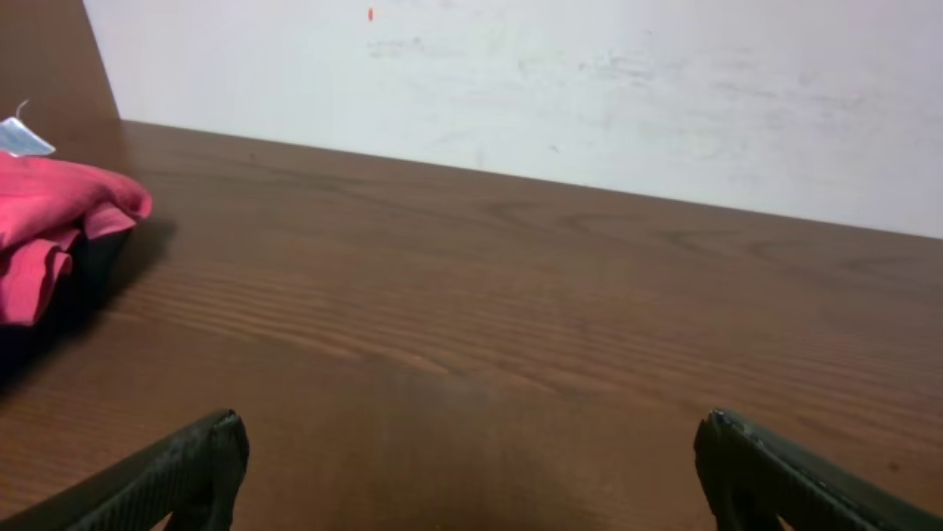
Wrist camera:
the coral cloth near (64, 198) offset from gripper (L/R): 27.1 centimeters left
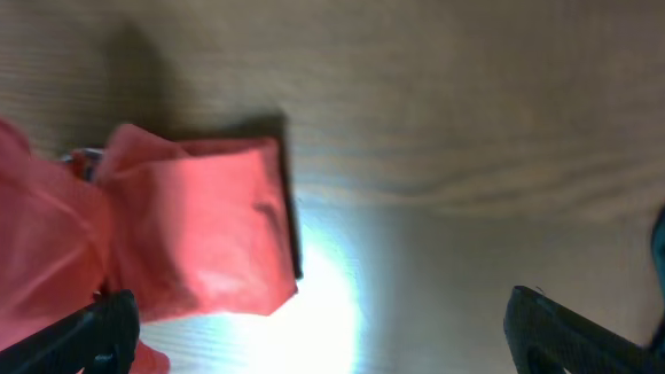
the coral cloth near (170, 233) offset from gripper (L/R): 12.3 centimeters left
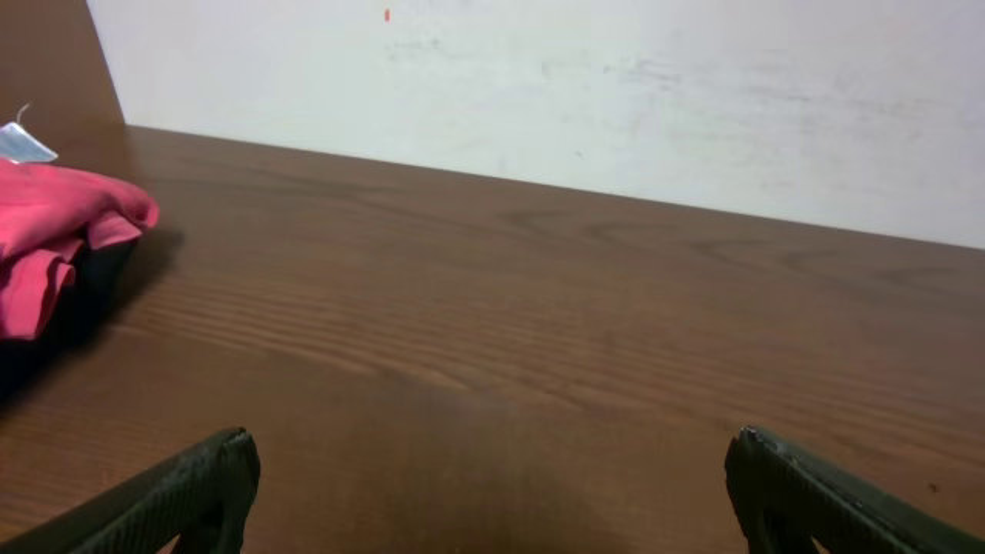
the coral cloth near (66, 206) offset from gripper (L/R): 27.1 centimeters left
